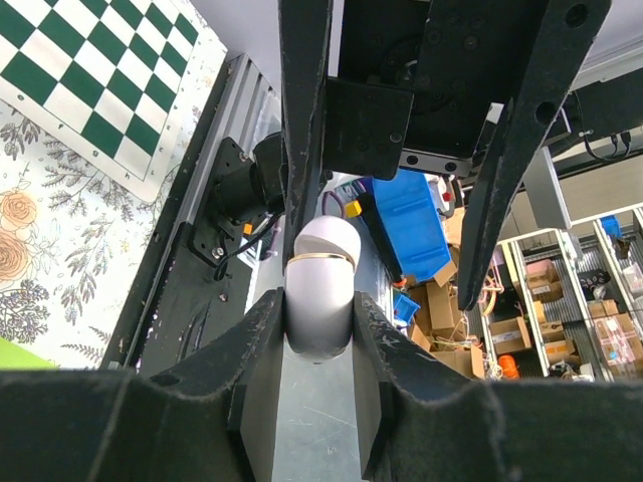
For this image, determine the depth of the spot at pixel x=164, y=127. 0.514 m
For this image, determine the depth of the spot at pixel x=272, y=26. 0.704 m
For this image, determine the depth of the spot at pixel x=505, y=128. 0.165 m
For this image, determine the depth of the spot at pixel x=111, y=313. 0.383 m
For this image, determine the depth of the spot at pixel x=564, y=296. 3.799 m
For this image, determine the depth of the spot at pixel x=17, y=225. 0.336 m
